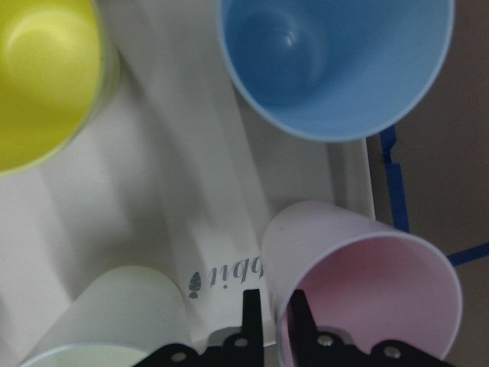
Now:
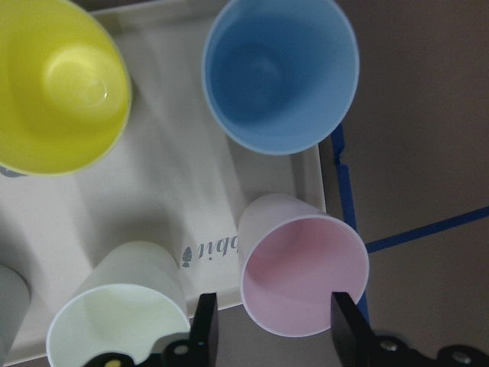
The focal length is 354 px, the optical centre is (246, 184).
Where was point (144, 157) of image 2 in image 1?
[137, 156]
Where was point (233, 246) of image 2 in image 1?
[254, 270]
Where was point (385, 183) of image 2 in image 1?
[447, 187]
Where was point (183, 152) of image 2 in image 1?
[188, 148]
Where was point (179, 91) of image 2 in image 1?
[182, 66]
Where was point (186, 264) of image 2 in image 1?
[194, 295]
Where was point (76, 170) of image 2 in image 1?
[19, 166]
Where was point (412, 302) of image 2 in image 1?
[477, 336]
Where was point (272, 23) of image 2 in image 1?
out of view
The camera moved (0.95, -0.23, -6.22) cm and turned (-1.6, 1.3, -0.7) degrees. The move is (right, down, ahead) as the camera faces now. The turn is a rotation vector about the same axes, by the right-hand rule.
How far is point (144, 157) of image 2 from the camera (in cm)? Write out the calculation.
Same point in image 1: (137, 156)
Lens distortion: small
Without the rotation = (137, 156) rotated by (1.6, -1.3, 0.7) degrees = (128, 144)
Shift in x = 128 − 144 = -16 px
Pixels from centre = 128 − 246 = -118 px
Depth = (focal length × move right − pixels from centre × move ahead) / shift = (354 × 0.95 − (-118) × (-6.22)) / (-16) = (336.3 − 733.96) / (-16) = -397.66 / (-16) = 24.9 cm
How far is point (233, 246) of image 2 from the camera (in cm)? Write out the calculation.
Same point in image 1: (254, 270)
Lens distortion: small
Without the rotation = (254, 270) rotated by (1.6, -1.3, 0.7) degrees = (245, 260)
Shift in y = 260 − 246 = 14 px
Pixels from centre = 260 − 184 = 76 px
Depth = (focal length × move down − pixels from centre × move ahead) / shift = (354 × (-0.23) − 76 × (-6.22)) / 14 = (-81.42 − (-472.72)) / 14 = 391.3 / 14 = 27.9 cm
